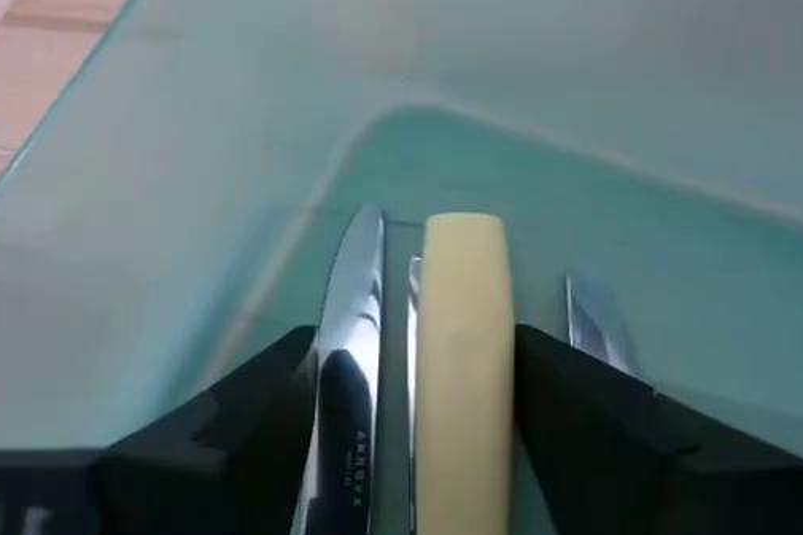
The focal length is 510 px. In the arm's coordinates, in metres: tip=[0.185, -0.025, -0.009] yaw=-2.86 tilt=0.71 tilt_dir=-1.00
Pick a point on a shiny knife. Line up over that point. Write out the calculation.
Shiny knife: at (350, 354)
Spot straight below the gripper: (419, 348)
Offset right in the image: about -0.013 m
Offset up in the image: about -0.001 m
Image right, in the arm's axes = (cos(yaw), sin(yaw)) = (cos(-2.86), sin(-2.86)) = (-0.961, -0.278)
Image up, in the arm's axes = (-sin(yaw), cos(yaw)) = (0.278, -0.961)
Move = offset right * image right + offset up * image up = -0.013 * (-0.961, -0.278) + (-0.001) * (0.278, -0.961) = (0.012, 0.005) m
Target = tip + move = (0.185, -0.025) + (0.012, 0.005) = (0.197, -0.020) m
Distance to move = sqrt(0.012^2 + 0.005^2) = 0.013 m
Lined up already (within 0.02 m)? 0.013 < 0.02, so yes
